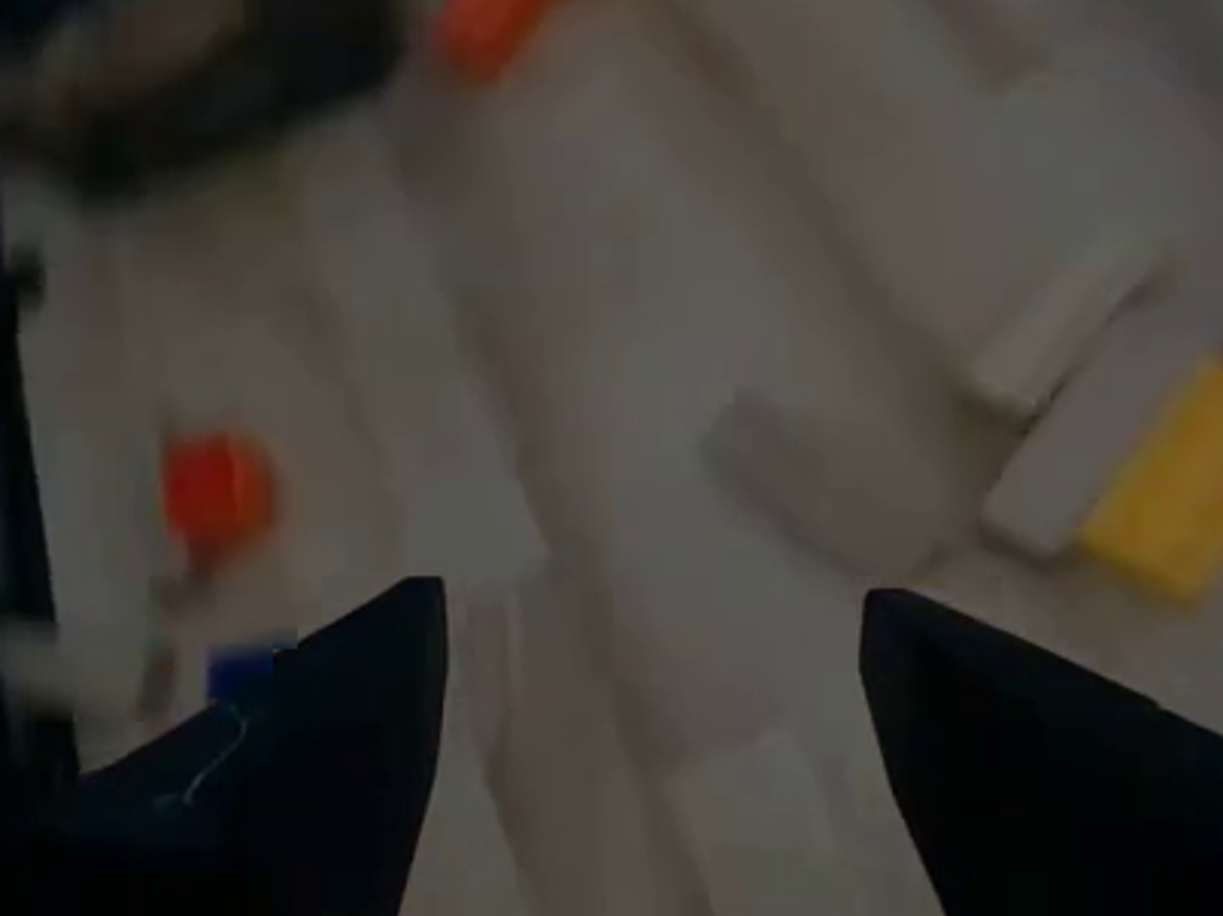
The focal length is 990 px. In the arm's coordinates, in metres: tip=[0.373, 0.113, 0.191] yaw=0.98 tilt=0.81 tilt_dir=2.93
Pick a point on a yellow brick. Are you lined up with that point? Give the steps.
Yellow brick: pixel (1166, 523)
Where the gripper would land if lowered vertically: (859, 752)
Gap right in the picture ≈ 0.086 m
Gap up in the picture ≈ 0.055 m
Picture right, in the arm's axes = (cos(yaw), sin(yaw)) = (cos(0.98), sin(0.98)) = (0.557, 0.830)
Picture up, in the arm's axes = (-sin(yaw), cos(yaw)) = (-0.830, 0.557)
Move = gap right × picture right + gap up × picture up = 0.086 × (0.557, 0.830) + 0.055 × (-0.830, 0.557) = (0.002, 0.102) m
Goal = tip + move = (0.373, 0.113) + (0.002, 0.102) = (0.375, 0.215) m
Length of the move = √(0.002² + 0.102²) = 0.102 m
Lined up (within 0.02 m)? 0.102 ≥ 0.02, so no
